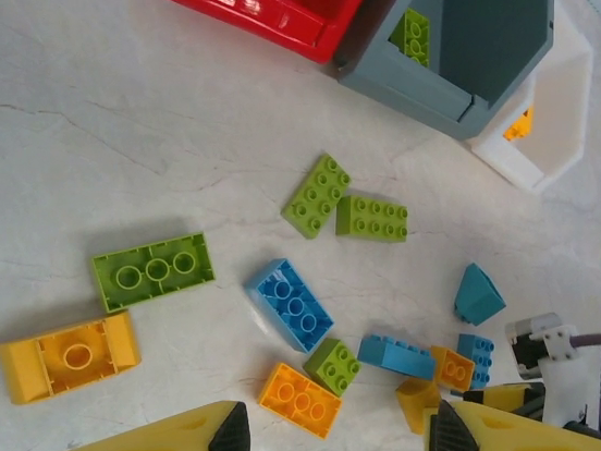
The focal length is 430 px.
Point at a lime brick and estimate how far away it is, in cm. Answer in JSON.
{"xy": [371, 219], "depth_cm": 35.2}
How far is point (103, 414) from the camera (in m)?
0.245
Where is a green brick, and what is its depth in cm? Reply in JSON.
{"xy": [142, 273], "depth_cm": 24.3}
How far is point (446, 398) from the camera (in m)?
0.429
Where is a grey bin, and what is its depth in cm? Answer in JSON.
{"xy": [488, 45], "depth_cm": 39.3}
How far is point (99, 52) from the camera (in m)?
0.251
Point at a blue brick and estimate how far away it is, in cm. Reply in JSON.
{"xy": [277, 288], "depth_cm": 30.2}
